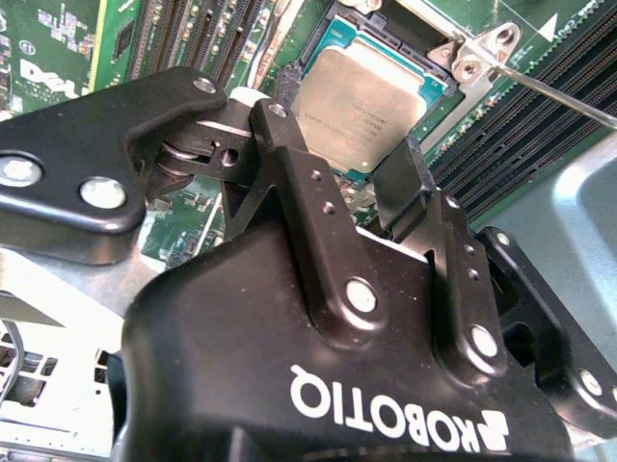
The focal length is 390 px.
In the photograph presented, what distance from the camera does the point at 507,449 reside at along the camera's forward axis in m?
0.061

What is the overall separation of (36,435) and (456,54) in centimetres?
29.1

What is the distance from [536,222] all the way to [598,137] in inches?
1.57

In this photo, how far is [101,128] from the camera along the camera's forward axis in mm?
68

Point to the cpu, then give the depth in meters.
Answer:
(370, 101), 0.135 meters

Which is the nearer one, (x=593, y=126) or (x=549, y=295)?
(x=549, y=295)

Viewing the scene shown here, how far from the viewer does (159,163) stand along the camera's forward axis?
3.92 inches

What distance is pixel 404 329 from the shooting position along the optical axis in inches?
2.71

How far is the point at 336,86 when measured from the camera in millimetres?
131

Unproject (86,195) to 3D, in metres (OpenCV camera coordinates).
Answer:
(-0.033, -0.005, 0.057)

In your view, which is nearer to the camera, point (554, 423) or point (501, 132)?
point (554, 423)

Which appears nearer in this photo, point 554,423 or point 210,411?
point 210,411

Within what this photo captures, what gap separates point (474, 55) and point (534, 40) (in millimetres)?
20

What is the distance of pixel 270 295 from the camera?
6.1cm

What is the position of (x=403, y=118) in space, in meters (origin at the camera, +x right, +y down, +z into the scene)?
(0.035, -0.041, 0.140)

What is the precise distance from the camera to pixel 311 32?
0.125 metres

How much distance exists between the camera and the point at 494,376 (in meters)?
0.065

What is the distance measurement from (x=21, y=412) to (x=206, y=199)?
0.156 meters
